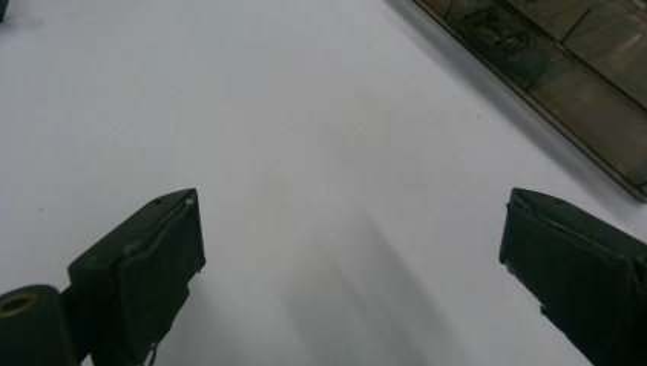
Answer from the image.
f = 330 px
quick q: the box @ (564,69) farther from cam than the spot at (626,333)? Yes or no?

Yes

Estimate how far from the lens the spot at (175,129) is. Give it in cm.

17 centimetres

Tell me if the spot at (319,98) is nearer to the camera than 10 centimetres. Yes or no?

No

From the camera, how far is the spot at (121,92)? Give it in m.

0.18 metres

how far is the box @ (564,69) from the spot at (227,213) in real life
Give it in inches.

7 inches

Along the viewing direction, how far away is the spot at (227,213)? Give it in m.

0.15 metres

